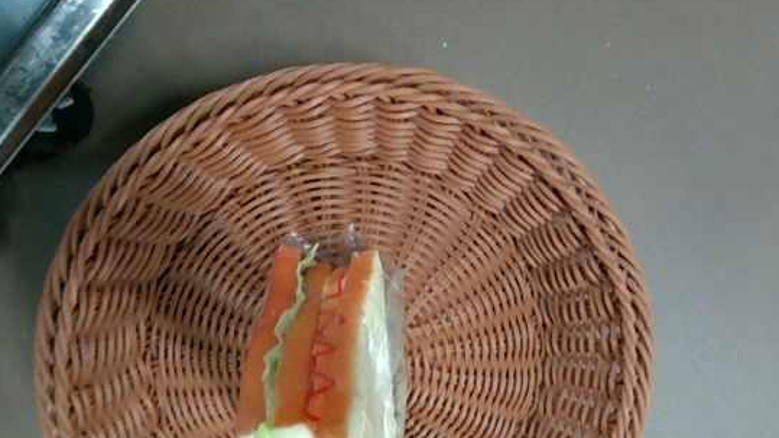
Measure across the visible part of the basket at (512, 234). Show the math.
Real size ≈ 29.0 cm
Opposite edges: (35, 350), (652, 350)
Size in pixels = 652 - 35 = 617 px
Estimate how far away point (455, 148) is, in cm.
26.8
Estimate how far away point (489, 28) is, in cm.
29.2
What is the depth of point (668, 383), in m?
0.340
